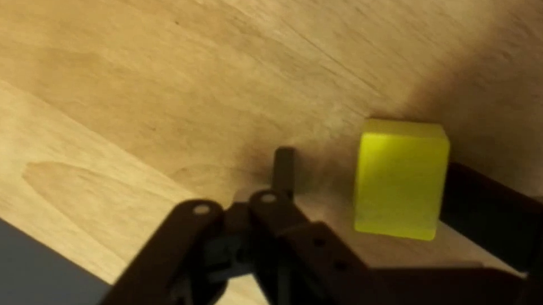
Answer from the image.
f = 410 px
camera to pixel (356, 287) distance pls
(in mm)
roughly 78 millimeters
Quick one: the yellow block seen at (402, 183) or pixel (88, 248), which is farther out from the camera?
pixel (88, 248)
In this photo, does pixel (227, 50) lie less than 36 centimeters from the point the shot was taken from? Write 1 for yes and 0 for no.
1
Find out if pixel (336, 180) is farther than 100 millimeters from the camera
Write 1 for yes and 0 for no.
1
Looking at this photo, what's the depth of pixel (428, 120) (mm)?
roughly 144 millimeters
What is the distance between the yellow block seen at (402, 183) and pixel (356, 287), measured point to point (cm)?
roughly 6 centimeters
